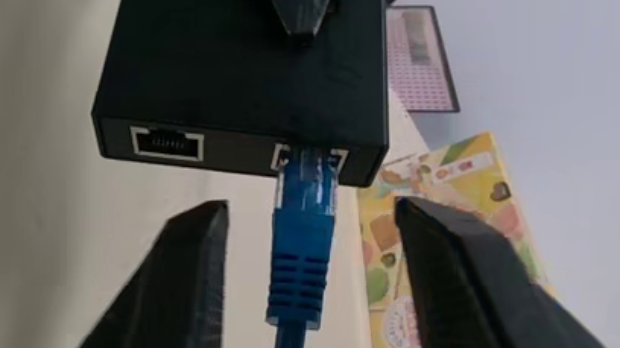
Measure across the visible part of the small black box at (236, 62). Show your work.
Real size ≈ 5.7 cm
Edge pixels: (109, 48), (385, 80)
Size in the image = √((385 - 109)² + (80 - 48)²) = 278 px
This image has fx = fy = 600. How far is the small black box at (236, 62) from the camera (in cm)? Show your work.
Depth = focal length × real size / size in the image = 600 × 5.7 / 278 = 12.3 cm
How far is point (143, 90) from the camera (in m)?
0.119
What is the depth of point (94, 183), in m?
0.223
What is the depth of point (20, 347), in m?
0.171
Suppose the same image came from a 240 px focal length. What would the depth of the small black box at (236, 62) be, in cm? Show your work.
Depth = focal length × real size / size in the image = 240 × 5.7 / 278 = 4.9 cm
